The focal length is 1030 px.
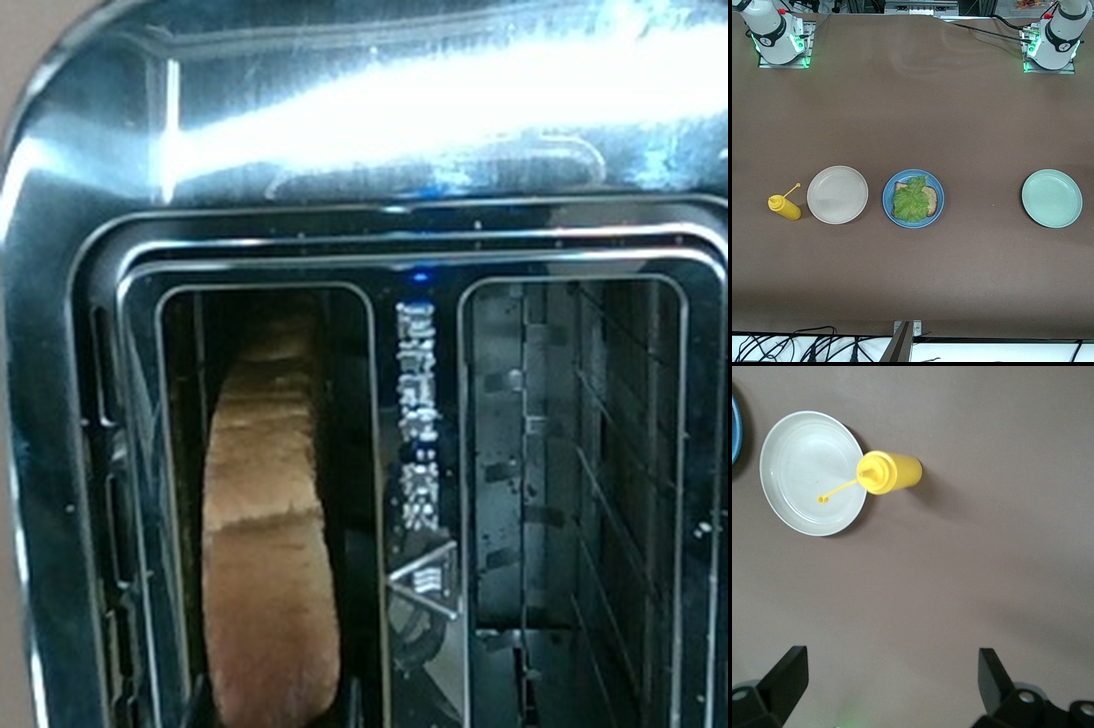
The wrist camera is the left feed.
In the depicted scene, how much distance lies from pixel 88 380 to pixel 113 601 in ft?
0.135

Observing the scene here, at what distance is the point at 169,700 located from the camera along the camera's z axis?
18.9 centimetres

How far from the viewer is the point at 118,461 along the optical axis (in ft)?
0.593

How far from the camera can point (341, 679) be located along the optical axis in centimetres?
15.7

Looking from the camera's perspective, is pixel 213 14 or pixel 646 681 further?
pixel 646 681

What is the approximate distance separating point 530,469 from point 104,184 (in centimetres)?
12.3

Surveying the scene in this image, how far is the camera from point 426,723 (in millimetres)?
189

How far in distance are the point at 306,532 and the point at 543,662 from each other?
0.388 feet

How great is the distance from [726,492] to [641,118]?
64 mm

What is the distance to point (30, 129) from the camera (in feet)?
0.553

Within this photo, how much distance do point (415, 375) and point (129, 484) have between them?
0.054 metres

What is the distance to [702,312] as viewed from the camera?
0.169m

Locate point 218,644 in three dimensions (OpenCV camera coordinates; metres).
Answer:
(-0.019, 0.038, 0.138)

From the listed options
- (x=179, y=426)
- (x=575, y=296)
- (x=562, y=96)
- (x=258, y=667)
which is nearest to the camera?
(x=258, y=667)

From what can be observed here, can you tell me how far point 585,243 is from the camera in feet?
0.545

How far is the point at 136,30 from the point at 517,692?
0.154 m

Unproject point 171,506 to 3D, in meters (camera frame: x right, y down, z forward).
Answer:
(-0.034, 0.025, 0.183)

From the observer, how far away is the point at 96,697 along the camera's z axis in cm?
18.9

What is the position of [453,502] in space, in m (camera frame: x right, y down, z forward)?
(0.015, 0.024, 0.179)

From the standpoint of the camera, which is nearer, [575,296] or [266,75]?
[266,75]

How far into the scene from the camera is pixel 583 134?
0.162 meters

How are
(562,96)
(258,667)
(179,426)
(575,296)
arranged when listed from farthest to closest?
1. (575,296)
2. (179,426)
3. (562,96)
4. (258,667)

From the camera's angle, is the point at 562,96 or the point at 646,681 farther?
the point at 646,681
